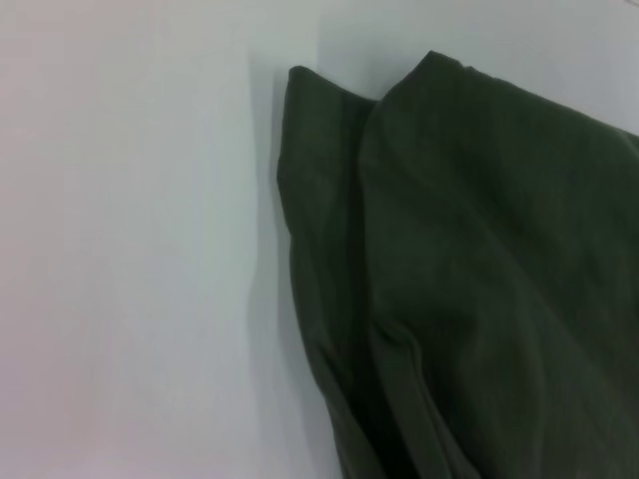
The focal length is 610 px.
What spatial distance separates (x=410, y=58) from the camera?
269 millimetres

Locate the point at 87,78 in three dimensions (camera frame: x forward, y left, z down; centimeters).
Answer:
(20.8, 7.6, -5.6)

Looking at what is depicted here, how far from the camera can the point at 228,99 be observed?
0.23m

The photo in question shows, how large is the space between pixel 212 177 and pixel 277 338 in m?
0.06

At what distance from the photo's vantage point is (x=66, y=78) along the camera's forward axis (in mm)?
205

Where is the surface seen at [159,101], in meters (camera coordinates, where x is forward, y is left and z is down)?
(0.217, 0.054, -0.050)

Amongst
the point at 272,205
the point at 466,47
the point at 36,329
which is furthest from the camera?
the point at 466,47

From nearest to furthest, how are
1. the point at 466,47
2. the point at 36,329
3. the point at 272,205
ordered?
the point at 36,329 → the point at 272,205 → the point at 466,47

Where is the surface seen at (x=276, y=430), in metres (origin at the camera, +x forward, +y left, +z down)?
(0.204, 0.012, 0.063)

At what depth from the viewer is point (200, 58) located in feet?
0.74

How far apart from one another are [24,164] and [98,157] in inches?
0.87

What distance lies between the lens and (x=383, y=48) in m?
0.26

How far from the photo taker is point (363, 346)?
22.4cm

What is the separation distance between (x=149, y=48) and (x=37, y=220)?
74 mm

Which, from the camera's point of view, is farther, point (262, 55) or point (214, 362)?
point (262, 55)

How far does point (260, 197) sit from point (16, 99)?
3.36 inches

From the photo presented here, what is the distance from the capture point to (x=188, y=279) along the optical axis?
0.20 m

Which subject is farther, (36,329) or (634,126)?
(634,126)

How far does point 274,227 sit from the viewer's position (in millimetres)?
223

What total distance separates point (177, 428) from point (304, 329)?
0.05 meters

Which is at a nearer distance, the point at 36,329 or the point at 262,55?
the point at 36,329

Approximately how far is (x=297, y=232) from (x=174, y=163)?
0.05 m

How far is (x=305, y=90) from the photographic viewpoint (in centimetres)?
24.0
